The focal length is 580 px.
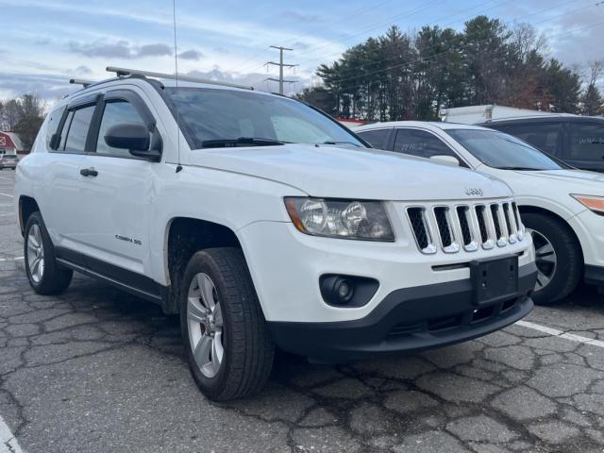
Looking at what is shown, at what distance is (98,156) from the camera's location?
4199 millimetres

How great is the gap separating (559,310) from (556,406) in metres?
2.09

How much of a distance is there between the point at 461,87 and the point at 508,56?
5137 mm

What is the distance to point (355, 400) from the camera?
3107 mm

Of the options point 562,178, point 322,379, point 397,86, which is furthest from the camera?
point 397,86

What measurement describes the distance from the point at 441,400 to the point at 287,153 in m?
1.58

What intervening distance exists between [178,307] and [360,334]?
1.39 metres

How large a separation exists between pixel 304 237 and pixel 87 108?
293cm

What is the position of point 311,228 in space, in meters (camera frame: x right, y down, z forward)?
(0.04, 0.01, 2.62)

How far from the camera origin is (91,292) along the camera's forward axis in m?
5.54

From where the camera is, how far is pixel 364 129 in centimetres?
676

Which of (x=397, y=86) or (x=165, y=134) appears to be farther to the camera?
(x=397, y=86)

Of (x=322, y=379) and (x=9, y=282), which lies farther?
(x=9, y=282)

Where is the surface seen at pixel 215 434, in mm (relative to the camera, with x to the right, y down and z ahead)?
(-406, 979, 2729)

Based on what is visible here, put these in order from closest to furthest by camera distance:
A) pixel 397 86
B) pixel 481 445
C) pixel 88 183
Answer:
pixel 481 445, pixel 88 183, pixel 397 86

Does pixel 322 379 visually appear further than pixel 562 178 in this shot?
No

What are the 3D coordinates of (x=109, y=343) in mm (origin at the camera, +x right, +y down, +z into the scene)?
(-1337, 814, 4016)

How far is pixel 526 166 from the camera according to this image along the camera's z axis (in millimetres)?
5523

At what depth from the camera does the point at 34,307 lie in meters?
4.96

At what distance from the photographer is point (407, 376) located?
3.44 m

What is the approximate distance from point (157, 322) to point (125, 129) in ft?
5.76

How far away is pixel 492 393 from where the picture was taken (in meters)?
3.22

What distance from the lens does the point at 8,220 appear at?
11375 millimetres
